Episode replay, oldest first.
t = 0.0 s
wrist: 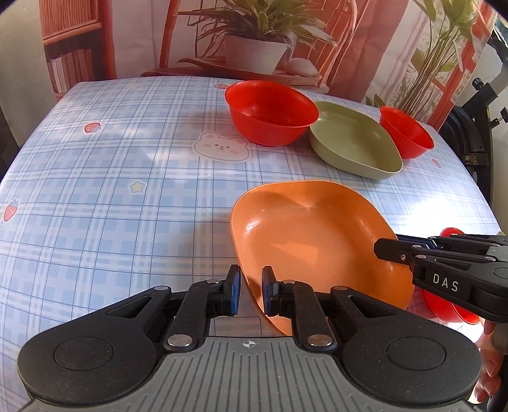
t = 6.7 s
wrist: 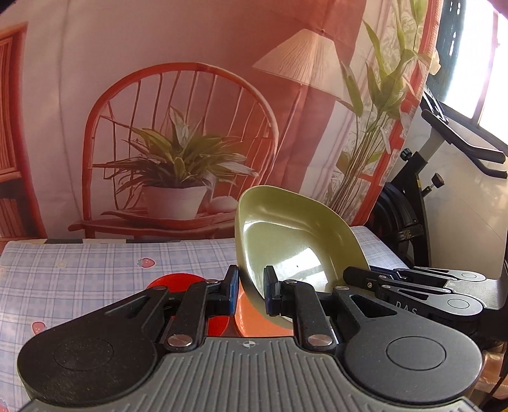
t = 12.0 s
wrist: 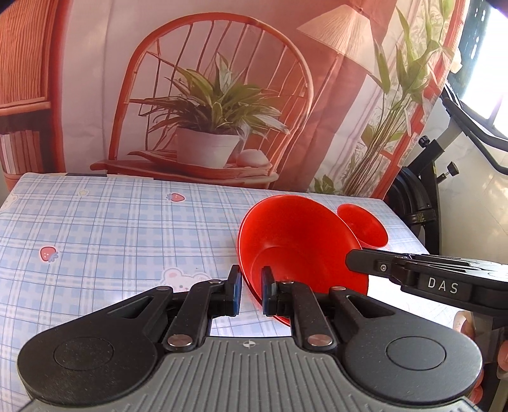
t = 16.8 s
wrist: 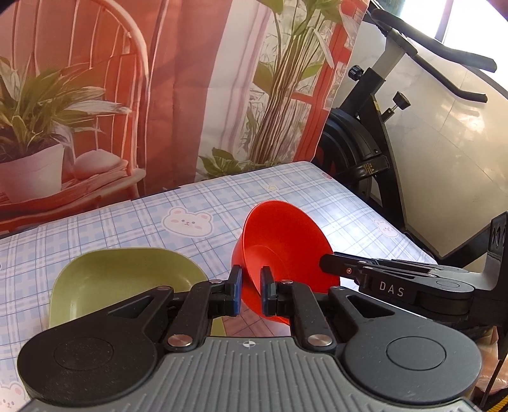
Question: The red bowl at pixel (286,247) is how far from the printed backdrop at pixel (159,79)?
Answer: Just about 317 mm.

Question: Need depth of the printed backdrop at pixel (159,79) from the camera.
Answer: Roughly 316 mm.

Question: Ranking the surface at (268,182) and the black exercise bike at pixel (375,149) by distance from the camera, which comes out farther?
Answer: The black exercise bike at pixel (375,149) lies farther out.

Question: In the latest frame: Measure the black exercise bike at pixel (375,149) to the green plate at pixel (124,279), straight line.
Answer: 728 mm or so.

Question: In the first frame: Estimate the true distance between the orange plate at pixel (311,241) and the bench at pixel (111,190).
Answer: Estimated: 207 mm.

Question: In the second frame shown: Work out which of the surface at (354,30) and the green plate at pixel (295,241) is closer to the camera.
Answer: That would be the green plate at pixel (295,241).

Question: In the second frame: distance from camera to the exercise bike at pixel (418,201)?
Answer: Depth: 752 mm.

